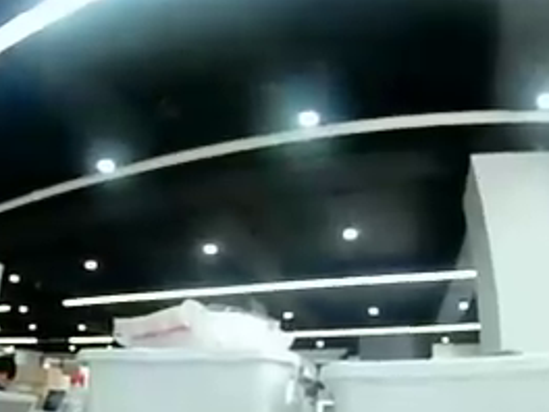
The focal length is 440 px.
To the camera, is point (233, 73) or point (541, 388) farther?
point (233, 73)

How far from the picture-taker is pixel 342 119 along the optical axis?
2952 millimetres

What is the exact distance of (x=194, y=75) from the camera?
106.65 inches

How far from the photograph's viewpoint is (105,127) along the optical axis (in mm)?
3052

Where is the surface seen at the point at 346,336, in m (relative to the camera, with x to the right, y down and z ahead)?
(0.955, 1.601, 5.422)

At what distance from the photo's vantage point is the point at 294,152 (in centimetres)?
337.1

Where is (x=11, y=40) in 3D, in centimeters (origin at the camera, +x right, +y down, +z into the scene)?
(-120.6, -90.4, 180.3)

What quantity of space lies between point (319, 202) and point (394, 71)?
1581 mm

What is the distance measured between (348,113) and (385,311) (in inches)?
130.40

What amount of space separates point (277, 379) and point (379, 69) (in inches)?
92.48

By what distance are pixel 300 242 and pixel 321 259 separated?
0.410m

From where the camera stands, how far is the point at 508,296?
2.374m

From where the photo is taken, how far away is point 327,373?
0.593 meters

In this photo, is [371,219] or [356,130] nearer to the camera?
[356,130]

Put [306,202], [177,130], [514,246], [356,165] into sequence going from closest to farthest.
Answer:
[514,246] < [177,130] < [356,165] < [306,202]

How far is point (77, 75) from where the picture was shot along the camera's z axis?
8.521ft

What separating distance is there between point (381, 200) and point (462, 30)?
74.30 inches

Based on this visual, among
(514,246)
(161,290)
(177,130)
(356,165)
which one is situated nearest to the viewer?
(514,246)

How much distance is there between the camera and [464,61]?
248.1cm

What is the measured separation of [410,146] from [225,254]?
92.20 inches

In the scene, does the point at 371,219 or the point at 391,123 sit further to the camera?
the point at 371,219

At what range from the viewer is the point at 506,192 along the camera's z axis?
2679 millimetres

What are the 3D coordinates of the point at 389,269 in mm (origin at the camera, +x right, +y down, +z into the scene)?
(1339, 665, 4929)
